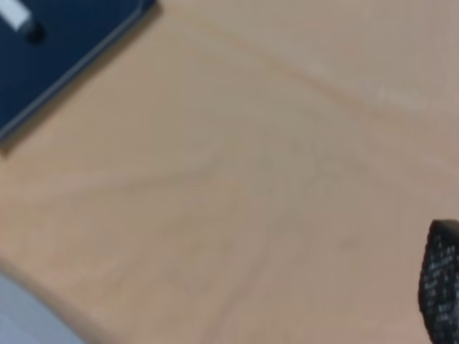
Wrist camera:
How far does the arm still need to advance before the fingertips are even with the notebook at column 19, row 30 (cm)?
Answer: Approximately 26.7 centimeters.
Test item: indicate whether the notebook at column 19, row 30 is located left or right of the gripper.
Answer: Left.
